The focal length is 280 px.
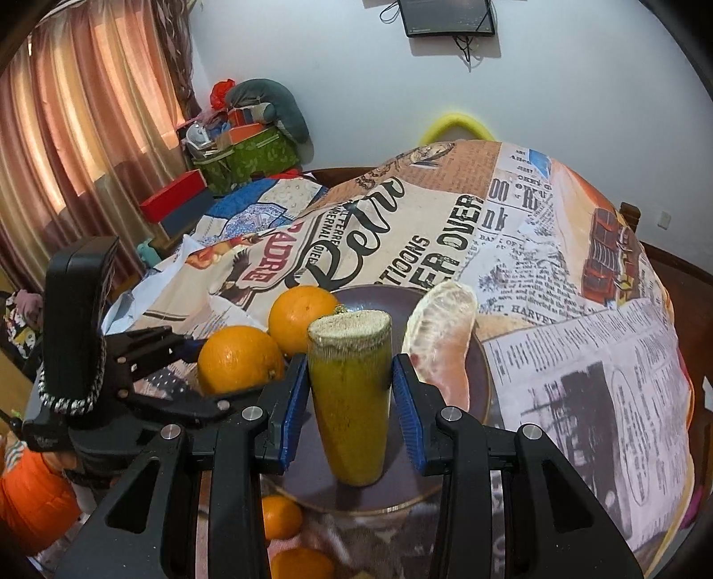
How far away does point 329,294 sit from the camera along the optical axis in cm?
22.5

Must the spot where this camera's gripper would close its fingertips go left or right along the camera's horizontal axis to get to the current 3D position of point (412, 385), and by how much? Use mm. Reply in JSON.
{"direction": "right", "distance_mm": 21}

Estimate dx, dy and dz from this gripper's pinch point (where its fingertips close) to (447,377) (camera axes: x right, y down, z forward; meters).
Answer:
(0.067, 0.020, 0.047)

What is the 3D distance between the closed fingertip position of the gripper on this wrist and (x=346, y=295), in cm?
13.2

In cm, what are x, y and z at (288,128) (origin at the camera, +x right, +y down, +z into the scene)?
(-34.5, -96.9, 136.0)

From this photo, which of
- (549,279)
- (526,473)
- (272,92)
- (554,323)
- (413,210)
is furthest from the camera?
(272,92)

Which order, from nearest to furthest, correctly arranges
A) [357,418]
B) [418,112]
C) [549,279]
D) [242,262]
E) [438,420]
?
[438,420] < [357,418] < [549,279] < [242,262] < [418,112]

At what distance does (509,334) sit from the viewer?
0.201m

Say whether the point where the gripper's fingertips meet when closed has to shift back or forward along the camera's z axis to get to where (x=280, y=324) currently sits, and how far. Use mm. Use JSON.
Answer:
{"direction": "forward", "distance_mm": 81}

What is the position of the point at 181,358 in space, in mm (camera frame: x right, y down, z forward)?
(-125, 47, 176)

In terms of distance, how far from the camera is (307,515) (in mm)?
138

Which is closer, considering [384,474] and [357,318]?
[357,318]

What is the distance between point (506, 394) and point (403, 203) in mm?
321

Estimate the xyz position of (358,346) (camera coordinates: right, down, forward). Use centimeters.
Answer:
(0.4, 1.9, 10.0)

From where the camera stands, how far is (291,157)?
1541 millimetres

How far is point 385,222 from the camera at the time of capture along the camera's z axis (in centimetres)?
38.8

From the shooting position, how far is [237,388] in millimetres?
152

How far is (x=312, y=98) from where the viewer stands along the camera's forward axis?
1.271 meters

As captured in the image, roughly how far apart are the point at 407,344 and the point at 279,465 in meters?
0.147

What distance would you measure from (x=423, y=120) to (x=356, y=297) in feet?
4.199

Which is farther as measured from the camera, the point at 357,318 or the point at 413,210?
the point at 413,210

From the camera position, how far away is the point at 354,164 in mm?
1503

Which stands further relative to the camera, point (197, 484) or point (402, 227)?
point (402, 227)

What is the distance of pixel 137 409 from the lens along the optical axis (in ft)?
0.350

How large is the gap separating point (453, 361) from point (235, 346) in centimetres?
14.7

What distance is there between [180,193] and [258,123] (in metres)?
0.744

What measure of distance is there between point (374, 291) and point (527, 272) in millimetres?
174
